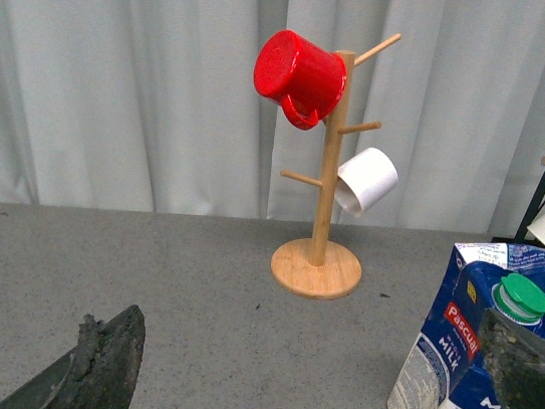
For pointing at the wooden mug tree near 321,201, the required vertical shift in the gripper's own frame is down.
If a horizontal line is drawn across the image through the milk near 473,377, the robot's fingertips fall above it.
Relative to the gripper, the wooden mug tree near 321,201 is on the right.
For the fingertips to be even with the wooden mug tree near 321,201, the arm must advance 39 centimetres.
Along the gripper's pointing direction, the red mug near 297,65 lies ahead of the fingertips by 32 centimetres.
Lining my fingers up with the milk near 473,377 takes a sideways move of 12 centimetres right.
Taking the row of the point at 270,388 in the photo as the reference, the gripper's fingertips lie above it.
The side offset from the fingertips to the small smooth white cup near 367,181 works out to 11 centimetres right.
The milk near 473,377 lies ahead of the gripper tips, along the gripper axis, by 11 centimetres.
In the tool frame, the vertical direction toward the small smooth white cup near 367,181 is down.
